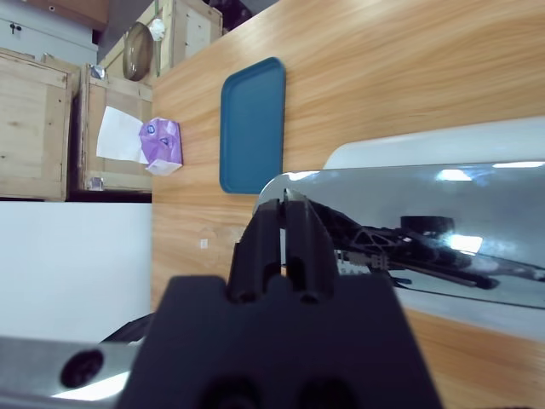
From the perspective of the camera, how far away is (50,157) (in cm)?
76.6

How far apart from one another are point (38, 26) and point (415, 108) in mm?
4726

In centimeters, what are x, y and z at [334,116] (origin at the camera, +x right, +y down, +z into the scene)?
(8.1, -14.8, 37.4)

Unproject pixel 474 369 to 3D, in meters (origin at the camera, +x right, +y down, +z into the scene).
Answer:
(0.214, 0.168, 0.272)

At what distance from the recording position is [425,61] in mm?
296

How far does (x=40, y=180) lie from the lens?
74.6 cm

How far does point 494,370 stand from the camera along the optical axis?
260mm

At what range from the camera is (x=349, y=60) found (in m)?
0.356

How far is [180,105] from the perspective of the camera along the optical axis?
654 millimetres

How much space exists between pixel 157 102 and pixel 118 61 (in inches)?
42.46

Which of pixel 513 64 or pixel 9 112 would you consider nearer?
pixel 513 64

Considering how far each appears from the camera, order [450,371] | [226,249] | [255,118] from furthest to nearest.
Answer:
[226,249]
[255,118]
[450,371]

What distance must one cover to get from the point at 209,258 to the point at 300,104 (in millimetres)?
385

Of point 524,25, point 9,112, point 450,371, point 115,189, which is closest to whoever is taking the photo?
point 524,25

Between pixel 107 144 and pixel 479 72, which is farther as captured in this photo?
pixel 107 144

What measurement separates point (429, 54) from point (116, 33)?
4.150 meters

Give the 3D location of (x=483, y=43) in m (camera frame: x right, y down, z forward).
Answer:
(0.216, -0.184, 0.260)

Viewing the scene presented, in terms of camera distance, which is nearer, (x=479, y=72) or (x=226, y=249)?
(x=479, y=72)

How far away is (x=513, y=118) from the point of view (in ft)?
0.811

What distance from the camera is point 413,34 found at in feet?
0.994

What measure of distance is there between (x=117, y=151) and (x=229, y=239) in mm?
343

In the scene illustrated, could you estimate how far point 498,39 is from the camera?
0.251 m

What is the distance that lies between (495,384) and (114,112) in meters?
0.808
